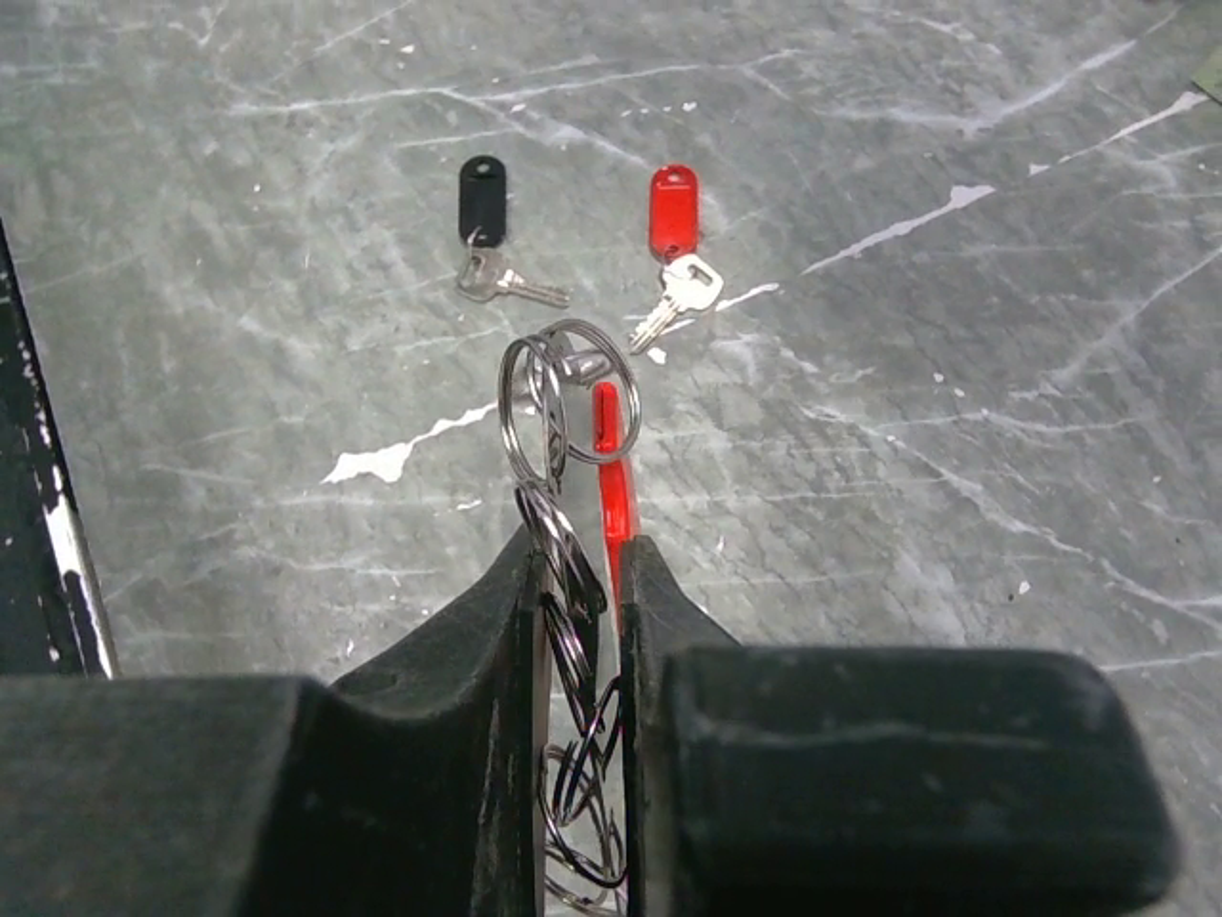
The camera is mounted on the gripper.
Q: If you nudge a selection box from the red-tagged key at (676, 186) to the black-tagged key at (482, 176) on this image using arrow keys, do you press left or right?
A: left
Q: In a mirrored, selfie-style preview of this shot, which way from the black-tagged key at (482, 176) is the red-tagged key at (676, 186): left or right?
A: left
